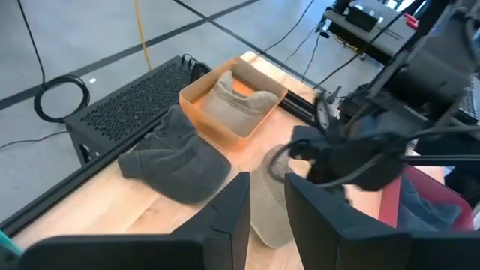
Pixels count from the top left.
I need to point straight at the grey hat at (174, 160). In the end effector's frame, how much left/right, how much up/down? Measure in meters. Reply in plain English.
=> In the end effector's frame, pointing the fingers straight at the grey hat at (174, 160) calls for a shift of 0.136 meters left and 0.138 meters down.
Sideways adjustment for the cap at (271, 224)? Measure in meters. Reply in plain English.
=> The lateral shift required before the jaws line up with the cap at (271, 224) is 0.046 meters right.
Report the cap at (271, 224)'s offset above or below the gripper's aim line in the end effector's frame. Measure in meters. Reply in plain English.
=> In the end effector's frame, the vertical correction needed to align with the cap at (271, 224) is 0.267 meters down.
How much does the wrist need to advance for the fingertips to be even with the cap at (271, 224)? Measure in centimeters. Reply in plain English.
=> The remaining forward travel before the fingers are even with the cap at (271, 224) is 29.2 centimeters.
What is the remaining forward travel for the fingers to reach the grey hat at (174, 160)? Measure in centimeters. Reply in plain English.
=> The grey hat at (174, 160) lies ahead of the gripper tips, along the gripper axis, by 30.9 centimeters.
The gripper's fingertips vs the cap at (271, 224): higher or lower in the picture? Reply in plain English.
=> In the picture, the gripper's fingertips appear higher than the cap at (271, 224).
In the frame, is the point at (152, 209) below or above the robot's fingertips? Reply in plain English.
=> In the frame, the point at (152, 209) is below the robot's fingertips.
